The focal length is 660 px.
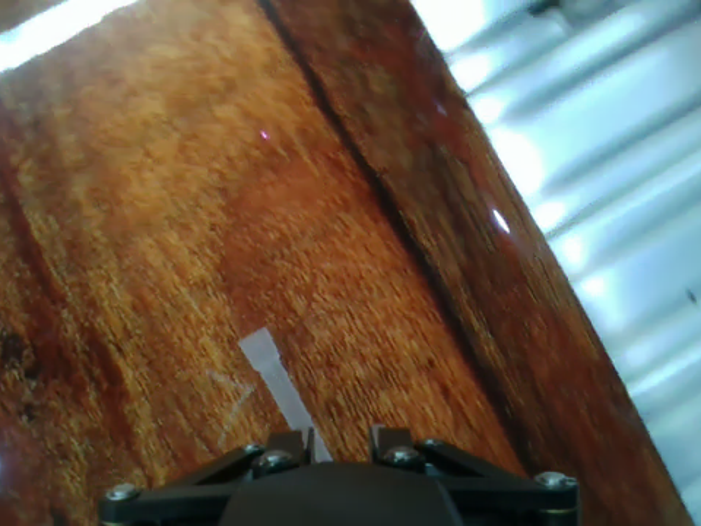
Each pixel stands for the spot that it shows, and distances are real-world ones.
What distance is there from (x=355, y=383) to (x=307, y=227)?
0.071m

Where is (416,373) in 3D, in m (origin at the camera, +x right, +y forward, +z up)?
(0.029, 0.286, -0.048)

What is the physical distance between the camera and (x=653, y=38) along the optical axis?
0.992ft

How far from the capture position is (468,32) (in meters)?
0.298

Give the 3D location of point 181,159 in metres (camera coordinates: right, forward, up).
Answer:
(-0.074, 0.288, 0.045)

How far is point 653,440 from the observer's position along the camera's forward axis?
29.0 cm

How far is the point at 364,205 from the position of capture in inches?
11.43

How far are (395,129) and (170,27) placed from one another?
109 mm

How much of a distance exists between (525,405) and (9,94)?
261 mm

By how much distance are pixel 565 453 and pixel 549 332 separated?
5.2cm

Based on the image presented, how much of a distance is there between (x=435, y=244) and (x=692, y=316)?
0.119 m

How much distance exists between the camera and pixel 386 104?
0.294 meters

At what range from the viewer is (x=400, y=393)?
0.937 feet

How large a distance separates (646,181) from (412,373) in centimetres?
13.6

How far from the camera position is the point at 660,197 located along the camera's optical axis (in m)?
0.298

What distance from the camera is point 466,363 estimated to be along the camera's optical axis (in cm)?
28.8

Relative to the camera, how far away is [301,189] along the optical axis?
29.0 centimetres

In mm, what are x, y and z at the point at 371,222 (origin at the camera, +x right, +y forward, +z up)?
(9, 290, 18)
